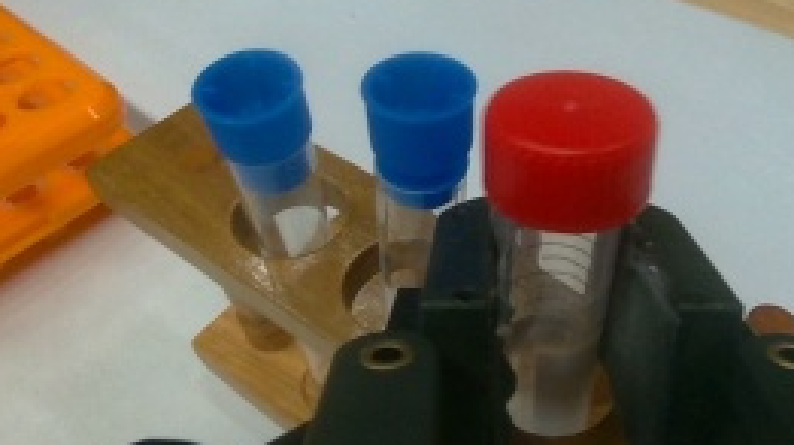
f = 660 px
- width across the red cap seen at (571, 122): 1.6 centimetres.
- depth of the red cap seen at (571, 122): 6.3 centimetres.
